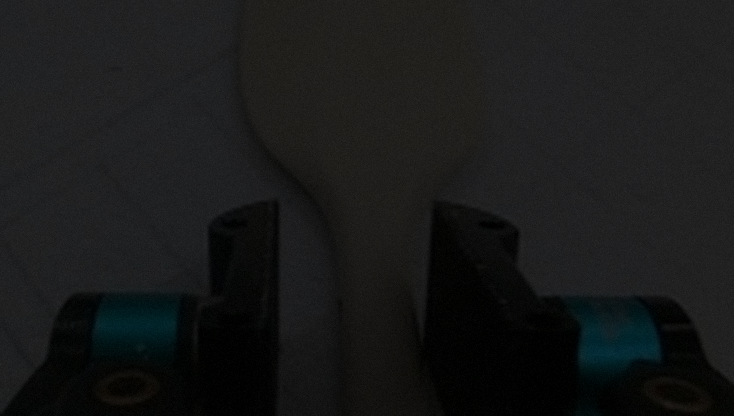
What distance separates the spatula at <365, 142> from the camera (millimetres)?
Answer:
123 mm
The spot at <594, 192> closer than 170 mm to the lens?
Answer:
yes
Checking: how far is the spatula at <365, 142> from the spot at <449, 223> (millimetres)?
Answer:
35 mm
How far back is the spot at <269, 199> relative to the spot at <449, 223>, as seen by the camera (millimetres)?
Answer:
23 mm
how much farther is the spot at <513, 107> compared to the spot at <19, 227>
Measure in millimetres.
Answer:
23 mm
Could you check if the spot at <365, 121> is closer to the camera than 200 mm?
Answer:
yes
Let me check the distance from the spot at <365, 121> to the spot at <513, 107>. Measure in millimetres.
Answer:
27 mm
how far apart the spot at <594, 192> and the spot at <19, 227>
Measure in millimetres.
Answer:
92 mm
